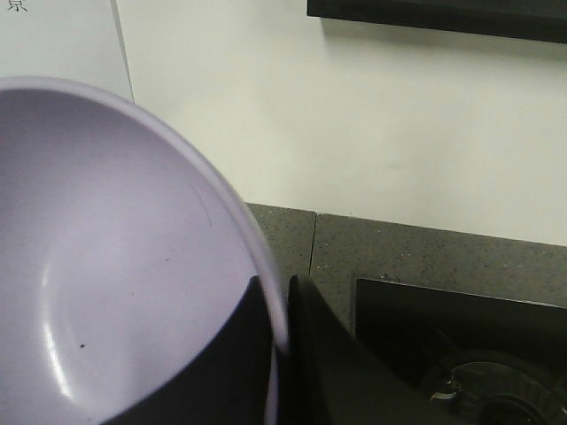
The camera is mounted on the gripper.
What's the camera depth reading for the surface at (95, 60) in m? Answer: 0.507
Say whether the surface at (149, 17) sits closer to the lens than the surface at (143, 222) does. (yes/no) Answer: no
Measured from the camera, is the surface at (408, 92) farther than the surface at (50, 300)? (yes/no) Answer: yes
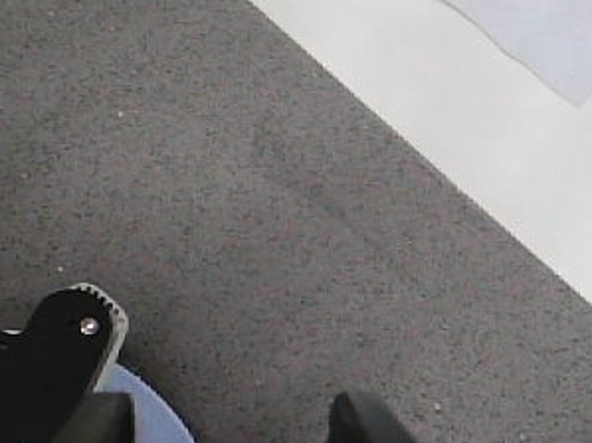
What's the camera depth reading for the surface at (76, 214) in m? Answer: 0.586
